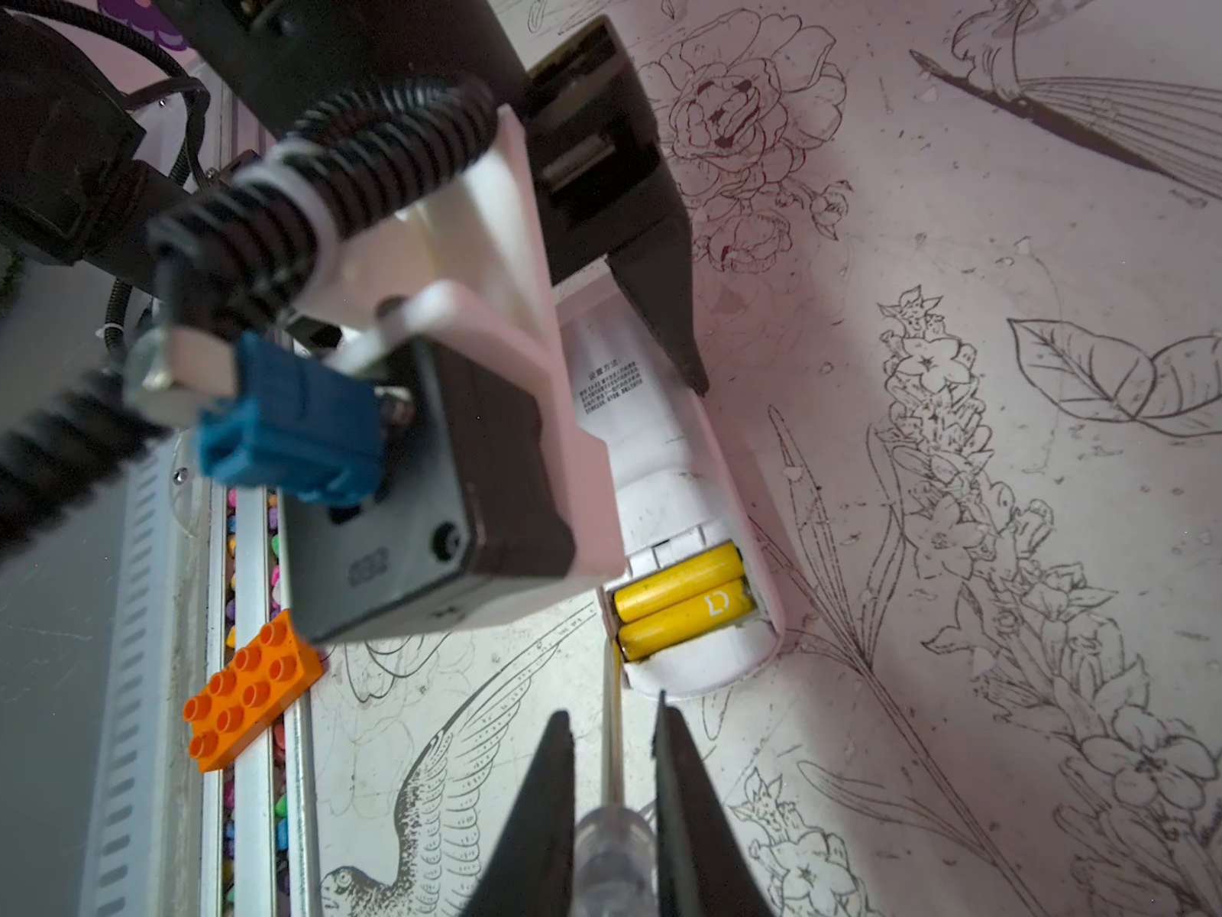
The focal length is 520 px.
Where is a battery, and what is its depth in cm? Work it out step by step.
Position in the image: (712, 568)
Opposite edges: (615, 609), (740, 557)
Apparent size = sqrt((740 - 615)^2 + (609 - 557)^2) = 135 px
Physical size ≈ 4.2 cm
Distance from the camera = focal length * physical size / apparent size = 520 * 4.2 / 135 = 16.2 cm
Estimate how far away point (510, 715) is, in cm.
18.6
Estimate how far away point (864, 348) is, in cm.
17.7
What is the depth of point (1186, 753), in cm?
12.1
